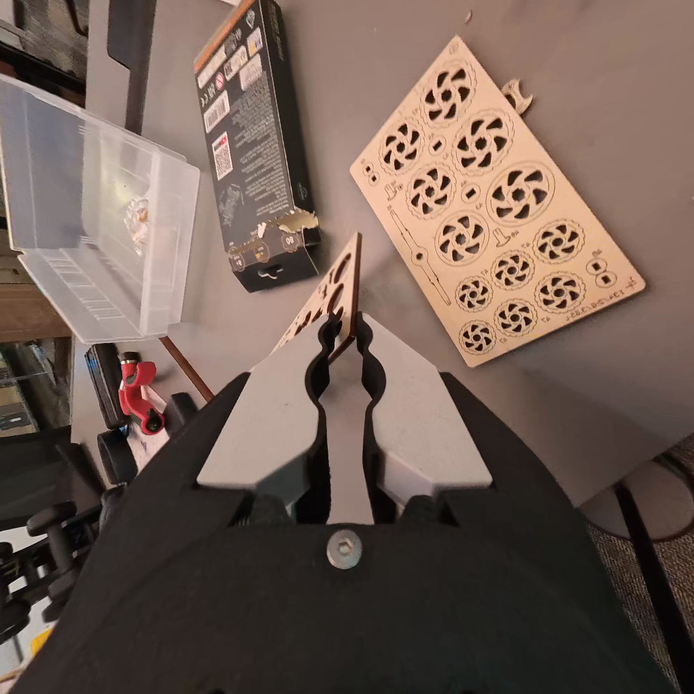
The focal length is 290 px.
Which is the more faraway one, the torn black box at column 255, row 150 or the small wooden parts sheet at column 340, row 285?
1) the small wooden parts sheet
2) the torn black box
2)

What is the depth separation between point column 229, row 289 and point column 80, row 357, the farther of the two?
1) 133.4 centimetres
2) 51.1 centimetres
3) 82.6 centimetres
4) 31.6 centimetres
4)

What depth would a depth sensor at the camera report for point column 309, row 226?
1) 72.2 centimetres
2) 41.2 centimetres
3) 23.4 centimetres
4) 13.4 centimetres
3)

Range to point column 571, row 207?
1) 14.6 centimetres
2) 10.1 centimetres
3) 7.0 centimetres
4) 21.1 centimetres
1)

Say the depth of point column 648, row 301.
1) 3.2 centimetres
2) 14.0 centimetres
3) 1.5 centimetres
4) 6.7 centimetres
2)

